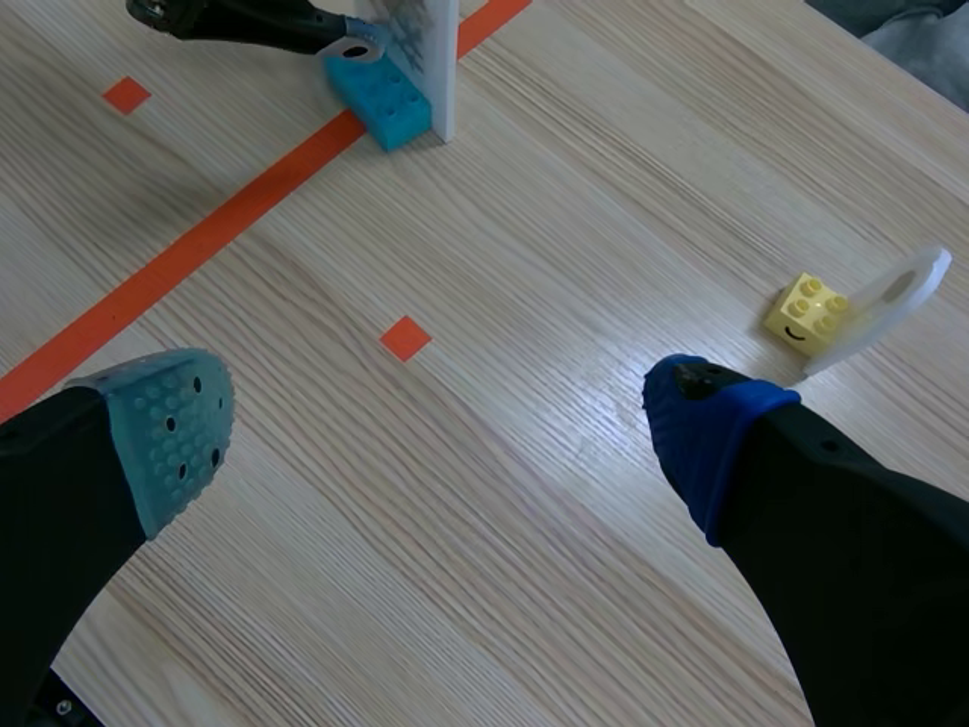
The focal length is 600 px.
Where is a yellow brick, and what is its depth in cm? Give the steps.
Location: (806, 317)
Opposite edges: (789, 344), (826, 288)
Apparent span = √((826 − 789)² + (344 − 288)²) = 67 px
True span ≈ 3.9 cm
Depth = focal length × true span ÷ apparent span = 600 × 3.9 ÷ 67 = 34.9 cm
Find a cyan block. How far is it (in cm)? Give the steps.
Location: (379, 91)
Opposite edges: (354, 112), (401, 73)
Apparent span = √((401 − 354)² + (112 − 73)²) = 61 px
True span ≈ 3.5 cm
Depth = focal length × true span ÷ apparent span = 600 × 3.5 ÷ 61 = 34.4 cm
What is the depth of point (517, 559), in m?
0.28
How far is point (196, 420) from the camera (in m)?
0.11
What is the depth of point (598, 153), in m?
0.37
